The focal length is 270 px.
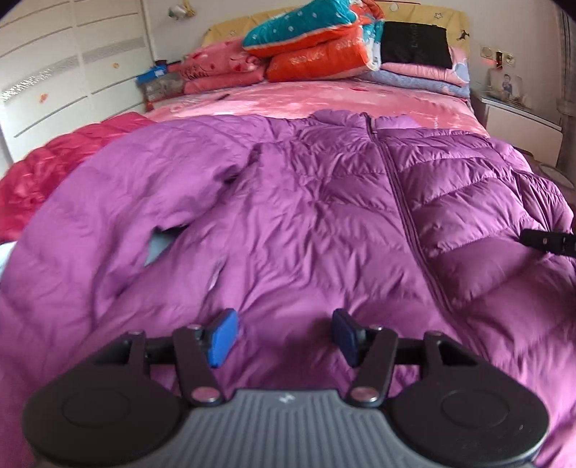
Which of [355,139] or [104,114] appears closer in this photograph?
[355,139]

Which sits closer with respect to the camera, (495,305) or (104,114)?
(495,305)

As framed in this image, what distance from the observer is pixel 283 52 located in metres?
1.111

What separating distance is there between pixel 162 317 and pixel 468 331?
197 mm

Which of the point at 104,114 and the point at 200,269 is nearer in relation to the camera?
the point at 200,269

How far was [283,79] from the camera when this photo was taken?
120.2cm

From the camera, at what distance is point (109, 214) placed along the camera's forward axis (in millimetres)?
189

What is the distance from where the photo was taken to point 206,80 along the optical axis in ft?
4.486

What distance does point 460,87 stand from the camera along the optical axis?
2.960 ft

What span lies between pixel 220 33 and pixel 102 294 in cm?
211.0

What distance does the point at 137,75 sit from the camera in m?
1.858

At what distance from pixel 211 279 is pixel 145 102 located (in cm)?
254.6

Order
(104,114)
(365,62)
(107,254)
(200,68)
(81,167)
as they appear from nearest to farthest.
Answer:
(107,254) → (81,167) → (365,62) → (200,68) → (104,114)

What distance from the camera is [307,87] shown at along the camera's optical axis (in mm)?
989

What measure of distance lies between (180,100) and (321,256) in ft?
5.251

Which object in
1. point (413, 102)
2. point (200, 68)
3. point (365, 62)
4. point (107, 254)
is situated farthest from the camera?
point (200, 68)

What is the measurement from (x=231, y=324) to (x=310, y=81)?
1.270 m

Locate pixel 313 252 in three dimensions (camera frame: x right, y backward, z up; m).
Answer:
(0.019, -0.204, -0.014)

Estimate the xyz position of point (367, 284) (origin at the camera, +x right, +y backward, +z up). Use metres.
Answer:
(0.055, -0.178, -0.034)

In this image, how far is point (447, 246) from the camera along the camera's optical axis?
7.71 inches

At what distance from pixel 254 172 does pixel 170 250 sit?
109 millimetres

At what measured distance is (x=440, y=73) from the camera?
0.901 metres

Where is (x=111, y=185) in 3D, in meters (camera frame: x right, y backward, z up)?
(-0.155, -0.199, 0.046)
